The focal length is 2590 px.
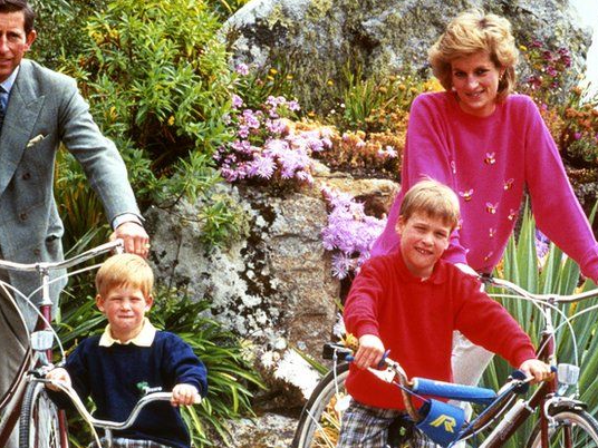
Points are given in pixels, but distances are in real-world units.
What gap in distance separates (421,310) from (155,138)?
311 inches

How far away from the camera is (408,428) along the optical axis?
6984 millimetres

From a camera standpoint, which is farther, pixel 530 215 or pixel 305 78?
pixel 305 78

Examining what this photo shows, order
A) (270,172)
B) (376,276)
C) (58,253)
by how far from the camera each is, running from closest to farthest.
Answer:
1. (376,276)
2. (58,253)
3. (270,172)

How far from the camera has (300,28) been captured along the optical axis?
17289 mm

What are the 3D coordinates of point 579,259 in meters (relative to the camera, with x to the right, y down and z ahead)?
(0.83, 0.10, 7.71)

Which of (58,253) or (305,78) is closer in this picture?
(58,253)

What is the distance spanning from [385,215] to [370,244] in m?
0.88

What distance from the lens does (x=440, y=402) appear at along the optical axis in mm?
6595

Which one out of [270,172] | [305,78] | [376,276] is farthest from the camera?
[305,78]

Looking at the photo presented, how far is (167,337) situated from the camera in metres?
6.92

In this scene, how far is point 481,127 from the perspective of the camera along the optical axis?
7859 mm

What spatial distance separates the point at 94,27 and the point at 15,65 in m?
7.10

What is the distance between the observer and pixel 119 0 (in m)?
15.3

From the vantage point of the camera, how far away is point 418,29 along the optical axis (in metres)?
18.1

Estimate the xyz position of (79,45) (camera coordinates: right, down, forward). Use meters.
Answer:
(-1.39, -1.14, 16.42)

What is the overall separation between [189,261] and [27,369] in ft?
20.1

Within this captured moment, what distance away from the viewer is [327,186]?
1447 centimetres

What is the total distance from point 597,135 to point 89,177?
926 cm

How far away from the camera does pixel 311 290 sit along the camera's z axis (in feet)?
46.1

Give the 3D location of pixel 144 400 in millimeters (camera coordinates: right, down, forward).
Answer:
(-381, 436, 6372)

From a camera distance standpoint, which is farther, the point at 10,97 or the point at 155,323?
the point at 155,323

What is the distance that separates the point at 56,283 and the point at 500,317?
66.3 inches
